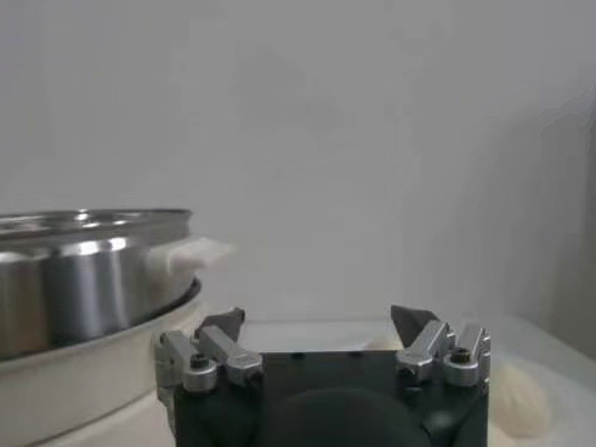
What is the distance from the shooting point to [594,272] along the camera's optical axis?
0.728m

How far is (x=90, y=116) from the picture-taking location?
0.685 metres

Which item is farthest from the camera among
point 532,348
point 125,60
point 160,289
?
point 125,60

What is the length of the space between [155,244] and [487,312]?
2.122 ft

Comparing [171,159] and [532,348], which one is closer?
[532,348]

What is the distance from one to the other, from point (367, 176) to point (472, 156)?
19.3cm

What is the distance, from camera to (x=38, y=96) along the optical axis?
68.0cm

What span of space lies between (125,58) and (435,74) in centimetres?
52.3

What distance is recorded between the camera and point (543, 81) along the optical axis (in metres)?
0.693

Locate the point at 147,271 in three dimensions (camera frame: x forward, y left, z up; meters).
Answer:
(0.301, 0.112, -0.036)

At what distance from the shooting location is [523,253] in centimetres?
72.7

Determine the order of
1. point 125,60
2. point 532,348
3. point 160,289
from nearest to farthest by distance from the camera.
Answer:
1. point 160,289
2. point 532,348
3. point 125,60

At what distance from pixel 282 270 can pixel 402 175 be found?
272 millimetres

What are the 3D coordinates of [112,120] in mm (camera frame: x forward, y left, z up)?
(687, 312, 173)

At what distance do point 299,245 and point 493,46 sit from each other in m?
0.482

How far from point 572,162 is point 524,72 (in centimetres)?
18.3

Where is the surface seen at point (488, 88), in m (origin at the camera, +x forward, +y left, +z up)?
(0.693, -0.334, 0.236)

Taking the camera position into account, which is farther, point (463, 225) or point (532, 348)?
point (463, 225)

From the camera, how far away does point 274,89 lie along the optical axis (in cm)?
68.7

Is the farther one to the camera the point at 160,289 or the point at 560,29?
the point at 560,29

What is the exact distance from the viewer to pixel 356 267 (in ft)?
2.378

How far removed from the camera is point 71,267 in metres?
0.254

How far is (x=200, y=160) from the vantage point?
0.699 meters
